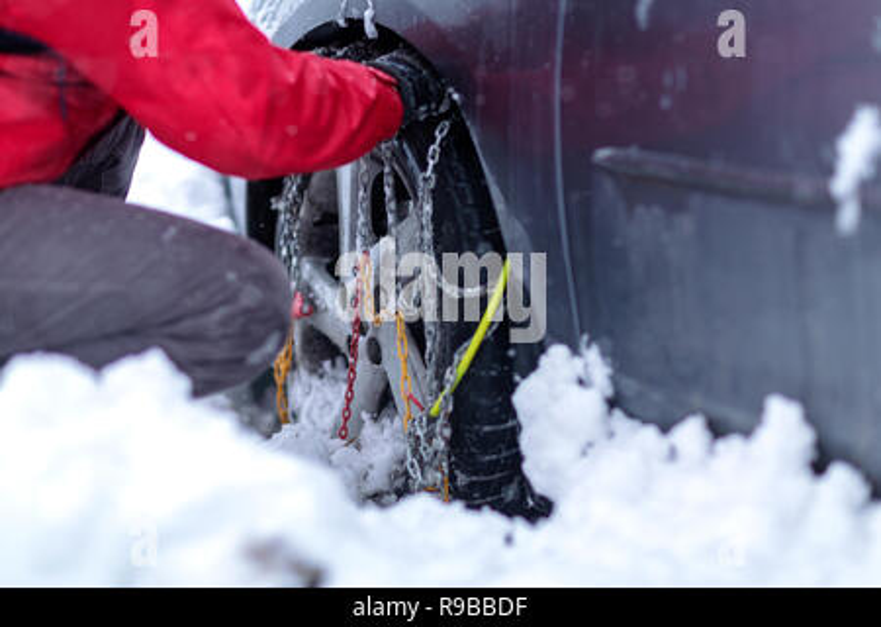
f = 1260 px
The yellow strap at (x=476, y=337) lies at roughly 1.6 metres from the camera.
The distance between the lens and pixel (x=302, y=392) is 2.2 metres.
The distance of the yellow strap at (x=476, y=337) from pixel (x=791, y=208) is about 0.5 metres.
Pixel (x=141, y=106) sits 1.4 metres from the camera.
The distance of pixel (x=852, y=457) from pixel (x=302, y=392) is about 1.1 metres.
Pixel (x=791, y=208) sits 1.2 metres from the camera.
The distance between the lens and pixel (x=852, y=457) is 1.2 metres.
